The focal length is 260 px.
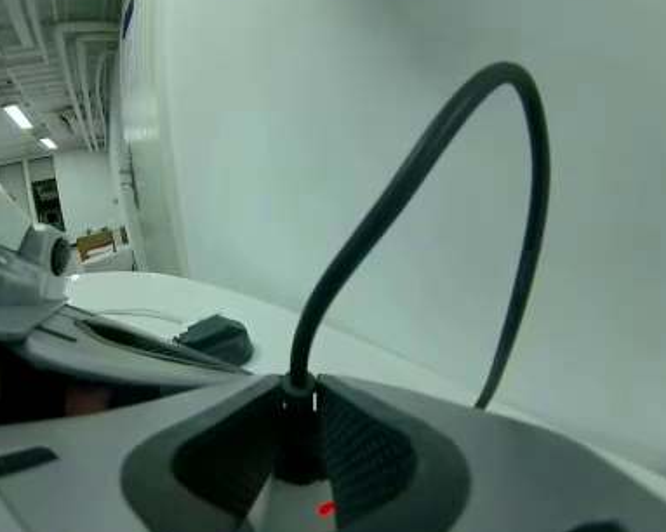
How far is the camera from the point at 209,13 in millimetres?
225

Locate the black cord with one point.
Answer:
[416, 169]

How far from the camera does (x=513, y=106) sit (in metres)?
0.10

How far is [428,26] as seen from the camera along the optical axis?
0.11 meters

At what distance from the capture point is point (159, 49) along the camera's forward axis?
1.121 ft

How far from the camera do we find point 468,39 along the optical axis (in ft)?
0.33

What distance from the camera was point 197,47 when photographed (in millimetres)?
260

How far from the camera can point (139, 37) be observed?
40.1 centimetres

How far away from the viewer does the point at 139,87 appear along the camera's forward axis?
45.2cm
